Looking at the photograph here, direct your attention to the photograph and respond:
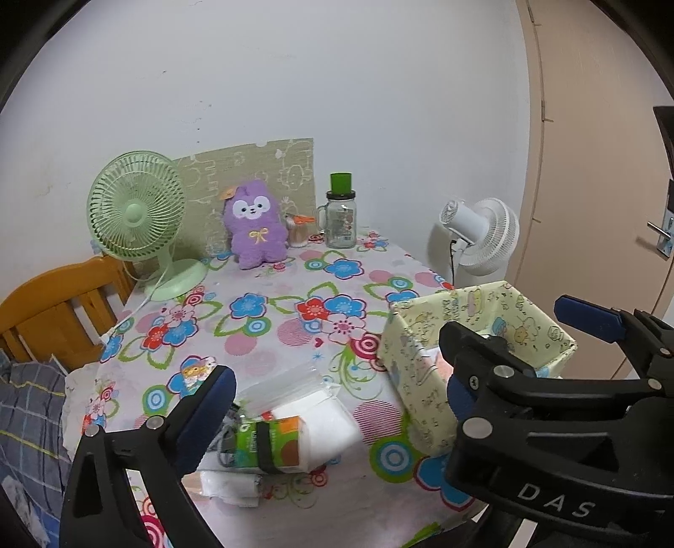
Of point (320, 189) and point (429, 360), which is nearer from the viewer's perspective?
point (429, 360)

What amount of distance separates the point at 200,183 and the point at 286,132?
262 mm

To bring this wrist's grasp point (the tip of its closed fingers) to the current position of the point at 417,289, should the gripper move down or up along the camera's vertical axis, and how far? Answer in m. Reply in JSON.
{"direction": "up", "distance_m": 0.044}

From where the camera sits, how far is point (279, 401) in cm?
27.2

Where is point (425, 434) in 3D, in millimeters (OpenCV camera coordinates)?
(87, 143, 228)

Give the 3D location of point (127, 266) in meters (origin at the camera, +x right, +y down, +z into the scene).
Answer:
(-0.591, -0.078, 0.539)

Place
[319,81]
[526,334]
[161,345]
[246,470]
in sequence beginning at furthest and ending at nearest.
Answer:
[319,81] → [161,345] → [526,334] → [246,470]

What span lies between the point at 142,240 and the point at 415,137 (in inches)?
32.35

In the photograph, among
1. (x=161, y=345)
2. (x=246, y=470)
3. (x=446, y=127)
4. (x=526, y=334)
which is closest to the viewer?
(x=246, y=470)

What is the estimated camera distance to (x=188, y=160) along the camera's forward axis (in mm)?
515

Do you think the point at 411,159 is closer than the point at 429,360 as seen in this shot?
No

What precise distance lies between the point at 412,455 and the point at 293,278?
0.41 m

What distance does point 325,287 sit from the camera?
1.674 feet

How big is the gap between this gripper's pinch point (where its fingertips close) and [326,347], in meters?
0.25

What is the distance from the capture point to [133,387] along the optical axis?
11.35 inches

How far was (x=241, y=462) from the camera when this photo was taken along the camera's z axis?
20.4 cm

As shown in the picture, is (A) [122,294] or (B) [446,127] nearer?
(A) [122,294]

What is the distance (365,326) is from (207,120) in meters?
0.62

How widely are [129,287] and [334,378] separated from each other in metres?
0.64

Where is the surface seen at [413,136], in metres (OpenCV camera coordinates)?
(0.242, -0.518, 0.712)

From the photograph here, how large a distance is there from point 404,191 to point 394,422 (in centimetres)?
74.9

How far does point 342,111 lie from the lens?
23.65 inches

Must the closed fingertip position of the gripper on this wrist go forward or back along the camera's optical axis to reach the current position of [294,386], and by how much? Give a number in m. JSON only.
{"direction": "forward", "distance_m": 0.146}

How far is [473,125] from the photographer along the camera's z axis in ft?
2.49

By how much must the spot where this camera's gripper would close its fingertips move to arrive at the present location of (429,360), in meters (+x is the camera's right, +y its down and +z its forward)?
(0.080, 0.024, 0.086)

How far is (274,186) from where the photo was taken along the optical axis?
650 mm

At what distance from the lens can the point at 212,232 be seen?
0.64m
